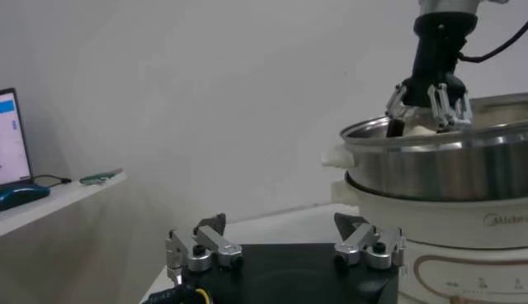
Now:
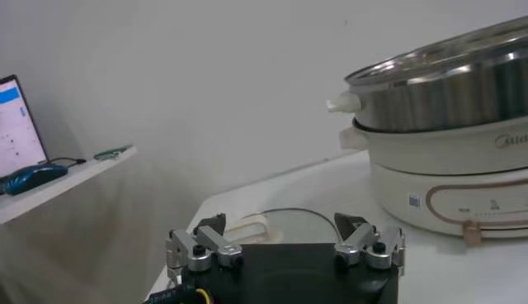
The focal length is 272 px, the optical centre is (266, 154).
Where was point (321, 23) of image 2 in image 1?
[322, 72]
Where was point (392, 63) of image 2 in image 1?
[387, 120]
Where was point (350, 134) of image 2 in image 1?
[341, 188]
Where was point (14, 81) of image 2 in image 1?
[11, 94]
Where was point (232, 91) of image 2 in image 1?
[229, 127]
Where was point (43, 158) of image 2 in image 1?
[26, 173]
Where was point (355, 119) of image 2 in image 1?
[348, 174]
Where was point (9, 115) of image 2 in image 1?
out of view
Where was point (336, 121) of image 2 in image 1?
[329, 167]
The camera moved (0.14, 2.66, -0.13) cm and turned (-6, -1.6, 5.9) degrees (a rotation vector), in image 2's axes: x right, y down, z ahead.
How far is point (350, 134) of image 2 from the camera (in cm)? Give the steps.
Same point in image 1: (341, 188)
Lens distortion: small
Without the rotation = (341, 188) rotated by (6, 1.6, -5.9) degrees = (350, 151)
Parallax in y = 151 − 134 = 17 px
Pixels from centre = 151 − 154 = -3 px
Depth = (focal length × move down − pixels from centre × move ahead) ÷ parallax = (272 × 2.66 − (-3) × (-0.13)) ÷ 17 = (723.52 − 0.39) ÷ 17 = 723.13 ÷ 17 = 42.5 cm
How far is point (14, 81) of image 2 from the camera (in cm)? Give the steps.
Same point in image 1: (11, 94)
Lens distortion: small
Without the rotation = (11, 94) rotated by (6, 1.6, -5.9) degrees = (13, 92)
Parallax in y = 92 − 81 = 11 px
Pixels from centre = 92 − 154 = -62 px
Depth = (focal length × move down − pixels from centre × move ahead) ÷ parallax = (272 × 2.66 − (-62) × (-0.13)) ÷ 11 = (723.52 − 8.06) ÷ 11 = 715.46 ÷ 11 = 65.0 cm
